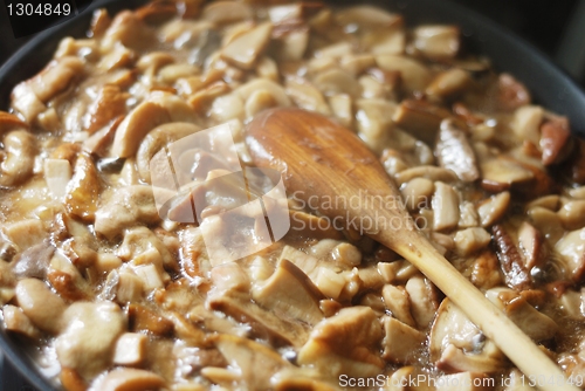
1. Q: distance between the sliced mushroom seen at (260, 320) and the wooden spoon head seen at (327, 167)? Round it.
7 cm
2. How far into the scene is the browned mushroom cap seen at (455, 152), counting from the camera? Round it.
30 cm
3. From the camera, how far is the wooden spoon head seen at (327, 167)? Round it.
28 cm
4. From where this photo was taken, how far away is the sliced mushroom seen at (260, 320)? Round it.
24 cm
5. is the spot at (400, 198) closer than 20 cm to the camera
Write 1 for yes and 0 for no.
0
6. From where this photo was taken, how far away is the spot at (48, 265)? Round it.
25 cm
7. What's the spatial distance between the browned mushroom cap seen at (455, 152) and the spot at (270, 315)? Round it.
11 cm
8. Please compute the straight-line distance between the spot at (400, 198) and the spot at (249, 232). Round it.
6 cm
